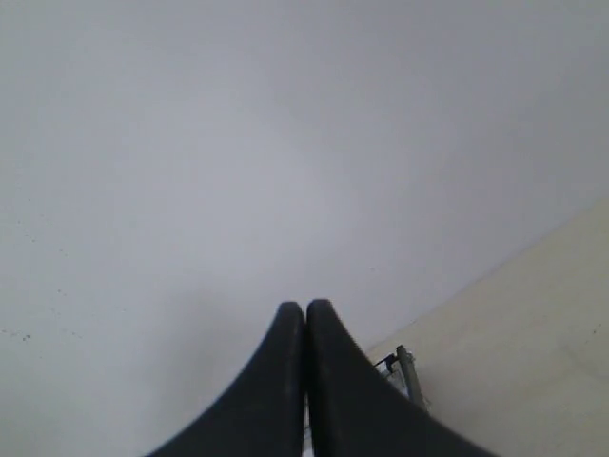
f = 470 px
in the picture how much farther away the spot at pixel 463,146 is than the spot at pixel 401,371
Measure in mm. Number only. 99
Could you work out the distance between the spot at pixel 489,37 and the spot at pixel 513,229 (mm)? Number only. 256
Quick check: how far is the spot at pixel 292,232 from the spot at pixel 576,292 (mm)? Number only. 348
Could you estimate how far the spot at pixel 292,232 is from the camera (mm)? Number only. 661
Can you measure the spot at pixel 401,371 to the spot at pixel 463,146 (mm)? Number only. 302
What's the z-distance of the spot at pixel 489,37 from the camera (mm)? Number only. 594
